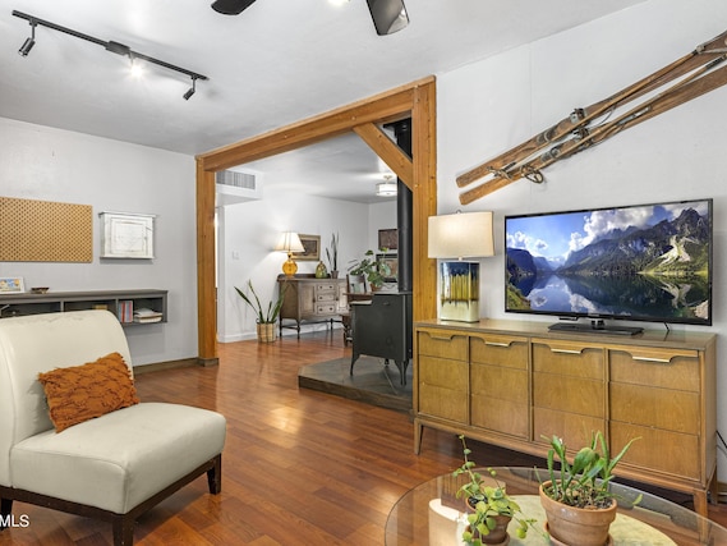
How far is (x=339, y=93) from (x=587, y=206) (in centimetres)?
207

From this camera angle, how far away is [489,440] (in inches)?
100

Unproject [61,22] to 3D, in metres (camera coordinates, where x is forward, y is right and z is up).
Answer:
(2.57, -1.75, 1.45)

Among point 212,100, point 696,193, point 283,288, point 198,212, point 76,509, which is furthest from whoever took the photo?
point 283,288

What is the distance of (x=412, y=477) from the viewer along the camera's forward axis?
250 centimetres

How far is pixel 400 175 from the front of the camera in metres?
3.60

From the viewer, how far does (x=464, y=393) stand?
2.65 m

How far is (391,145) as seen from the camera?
364 cm

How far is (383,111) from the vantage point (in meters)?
3.62

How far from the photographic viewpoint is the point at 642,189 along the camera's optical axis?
2.52 m

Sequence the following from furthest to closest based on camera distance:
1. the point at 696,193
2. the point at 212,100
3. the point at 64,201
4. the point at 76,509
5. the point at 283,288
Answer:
the point at 283,288
the point at 64,201
the point at 212,100
the point at 696,193
the point at 76,509

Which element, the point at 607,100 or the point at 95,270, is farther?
the point at 95,270

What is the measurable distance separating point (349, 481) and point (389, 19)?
2.20 m

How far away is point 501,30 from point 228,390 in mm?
3630

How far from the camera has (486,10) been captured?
2567 mm

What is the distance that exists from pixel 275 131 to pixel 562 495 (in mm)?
4153

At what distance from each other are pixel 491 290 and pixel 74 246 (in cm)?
412

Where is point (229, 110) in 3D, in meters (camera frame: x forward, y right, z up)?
(3.99, -1.19, 1.44)

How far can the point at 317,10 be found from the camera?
251cm

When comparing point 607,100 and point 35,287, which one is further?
point 35,287

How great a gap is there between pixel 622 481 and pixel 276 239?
6.30 m

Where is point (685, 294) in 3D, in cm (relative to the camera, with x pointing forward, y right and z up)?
(222, 153, -10)
